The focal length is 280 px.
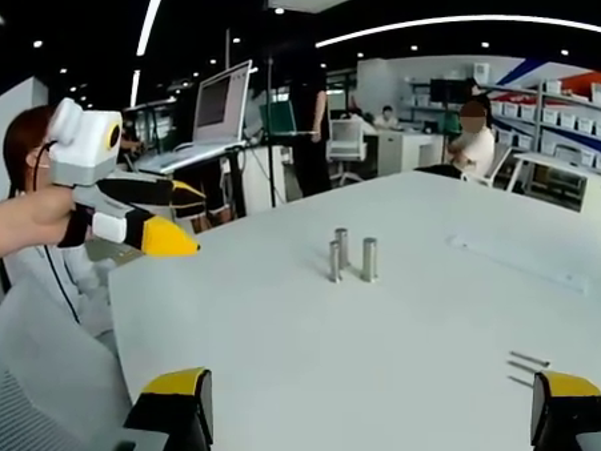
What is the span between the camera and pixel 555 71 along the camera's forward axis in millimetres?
2982

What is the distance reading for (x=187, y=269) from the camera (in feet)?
1.603

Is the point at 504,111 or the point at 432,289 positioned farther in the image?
the point at 504,111

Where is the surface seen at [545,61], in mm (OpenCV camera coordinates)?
(4282, -3332, 3088)

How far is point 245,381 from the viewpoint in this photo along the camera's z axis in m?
0.255

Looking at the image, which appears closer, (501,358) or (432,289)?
(501,358)

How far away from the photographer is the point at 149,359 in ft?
0.930

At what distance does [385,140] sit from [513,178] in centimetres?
171.3

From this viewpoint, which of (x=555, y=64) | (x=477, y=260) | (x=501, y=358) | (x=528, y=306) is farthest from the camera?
(x=555, y=64)

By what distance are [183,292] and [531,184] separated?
4.771m

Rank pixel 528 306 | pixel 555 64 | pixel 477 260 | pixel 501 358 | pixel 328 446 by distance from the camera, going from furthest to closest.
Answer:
pixel 555 64 → pixel 477 260 → pixel 528 306 → pixel 501 358 → pixel 328 446

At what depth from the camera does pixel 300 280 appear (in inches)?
16.81

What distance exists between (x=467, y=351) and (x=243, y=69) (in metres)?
0.851

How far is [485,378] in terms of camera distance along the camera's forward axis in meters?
0.208

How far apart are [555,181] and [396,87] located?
12.862 ft

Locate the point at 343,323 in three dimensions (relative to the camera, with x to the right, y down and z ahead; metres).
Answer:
(0.049, 0.119, 0.324)

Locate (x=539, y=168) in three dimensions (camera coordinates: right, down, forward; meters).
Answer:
(3.544, -0.997, 3.105)

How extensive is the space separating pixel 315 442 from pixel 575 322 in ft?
1.234

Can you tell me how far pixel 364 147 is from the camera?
12.222 ft

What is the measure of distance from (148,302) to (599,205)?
10.308 ft

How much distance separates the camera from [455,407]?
188 mm

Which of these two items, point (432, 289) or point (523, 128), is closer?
point (432, 289)

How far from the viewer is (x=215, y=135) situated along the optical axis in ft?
2.799
